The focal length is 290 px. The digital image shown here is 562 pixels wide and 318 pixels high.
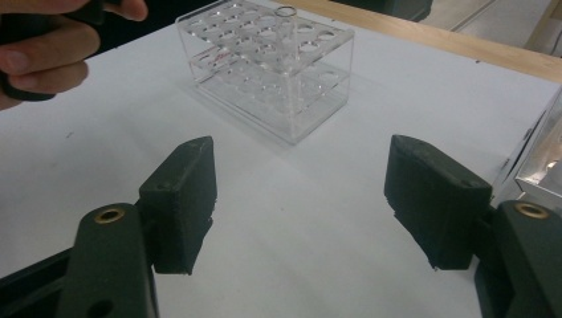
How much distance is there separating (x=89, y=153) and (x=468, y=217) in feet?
0.982

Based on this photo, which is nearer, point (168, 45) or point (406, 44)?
point (406, 44)

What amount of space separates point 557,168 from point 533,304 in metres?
0.113

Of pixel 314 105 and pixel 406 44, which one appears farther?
pixel 406 44

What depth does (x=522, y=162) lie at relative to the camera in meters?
0.134

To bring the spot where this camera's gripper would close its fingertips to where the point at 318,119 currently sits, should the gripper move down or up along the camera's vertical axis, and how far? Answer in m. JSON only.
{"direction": "up", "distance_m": 0.042}

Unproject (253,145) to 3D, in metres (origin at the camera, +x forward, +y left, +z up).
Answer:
(0.259, 0.024, 0.012)

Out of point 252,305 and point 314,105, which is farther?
point 314,105

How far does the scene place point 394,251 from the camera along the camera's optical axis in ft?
0.605

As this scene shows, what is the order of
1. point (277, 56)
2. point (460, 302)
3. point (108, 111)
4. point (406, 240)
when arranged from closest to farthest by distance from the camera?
point (460, 302), point (406, 240), point (277, 56), point (108, 111)

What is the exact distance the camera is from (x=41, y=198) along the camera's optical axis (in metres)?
0.235

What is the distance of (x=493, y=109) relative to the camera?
0.873 feet

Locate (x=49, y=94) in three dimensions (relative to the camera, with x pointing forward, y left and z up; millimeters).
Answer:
(177, 143, 40)

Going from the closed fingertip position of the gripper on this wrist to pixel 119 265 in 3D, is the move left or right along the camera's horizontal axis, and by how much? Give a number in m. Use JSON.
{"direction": "left", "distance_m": 0.039}

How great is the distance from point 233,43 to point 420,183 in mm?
211

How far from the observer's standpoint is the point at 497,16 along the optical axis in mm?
1902

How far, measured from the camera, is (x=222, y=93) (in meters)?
0.315

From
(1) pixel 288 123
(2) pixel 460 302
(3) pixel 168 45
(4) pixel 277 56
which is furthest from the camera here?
(3) pixel 168 45

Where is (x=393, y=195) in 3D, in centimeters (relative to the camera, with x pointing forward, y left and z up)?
(9.6, -3.8, -1.2)

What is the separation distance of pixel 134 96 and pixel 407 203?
32.6 cm

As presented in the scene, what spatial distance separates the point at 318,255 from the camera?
0.611ft

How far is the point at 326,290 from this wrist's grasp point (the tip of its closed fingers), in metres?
0.095

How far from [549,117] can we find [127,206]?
201 millimetres

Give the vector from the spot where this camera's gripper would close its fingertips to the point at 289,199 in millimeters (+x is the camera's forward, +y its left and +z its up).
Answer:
(105, 2, -24)

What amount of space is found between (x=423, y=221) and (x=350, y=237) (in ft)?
0.380

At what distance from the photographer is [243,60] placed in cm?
26.1

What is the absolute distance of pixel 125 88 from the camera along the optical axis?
34.0 centimetres
